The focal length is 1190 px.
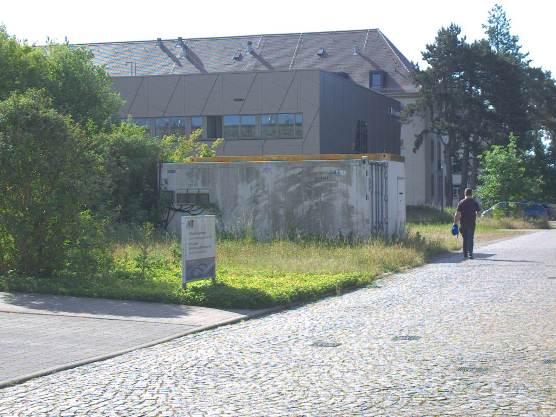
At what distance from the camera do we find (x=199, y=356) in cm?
1161

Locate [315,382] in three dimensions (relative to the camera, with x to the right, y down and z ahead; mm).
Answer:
(303, 1418, 9781)

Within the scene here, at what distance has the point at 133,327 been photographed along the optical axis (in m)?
13.8

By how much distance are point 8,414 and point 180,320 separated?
252 inches

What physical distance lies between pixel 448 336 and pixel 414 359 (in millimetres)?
2161

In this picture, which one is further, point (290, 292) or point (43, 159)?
point (43, 159)

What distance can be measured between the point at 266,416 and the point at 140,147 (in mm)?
25748

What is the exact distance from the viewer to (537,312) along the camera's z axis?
642 inches

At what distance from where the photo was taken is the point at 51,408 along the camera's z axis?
8592mm

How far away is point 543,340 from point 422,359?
2444 millimetres

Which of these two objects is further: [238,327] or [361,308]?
[361,308]

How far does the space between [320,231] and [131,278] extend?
12695 millimetres

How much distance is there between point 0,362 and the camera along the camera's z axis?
1084cm

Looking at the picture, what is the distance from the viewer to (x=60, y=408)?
857 cm

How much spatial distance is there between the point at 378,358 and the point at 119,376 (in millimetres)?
2550

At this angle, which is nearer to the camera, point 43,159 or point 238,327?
point 238,327

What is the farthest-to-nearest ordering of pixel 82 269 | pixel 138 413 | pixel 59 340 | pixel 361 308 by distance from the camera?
pixel 82 269, pixel 361 308, pixel 59 340, pixel 138 413

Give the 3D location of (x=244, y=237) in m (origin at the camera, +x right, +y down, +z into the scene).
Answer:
(-0.85, 0.75, 30.52)

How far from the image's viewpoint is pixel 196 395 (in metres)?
9.07

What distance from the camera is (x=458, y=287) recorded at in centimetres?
2104

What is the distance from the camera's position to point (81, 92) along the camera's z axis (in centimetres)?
3730

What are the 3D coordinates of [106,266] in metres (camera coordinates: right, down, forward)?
(-2.79, 0.94, 19.38)

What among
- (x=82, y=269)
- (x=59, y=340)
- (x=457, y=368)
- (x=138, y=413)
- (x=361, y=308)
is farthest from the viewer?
(x=82, y=269)
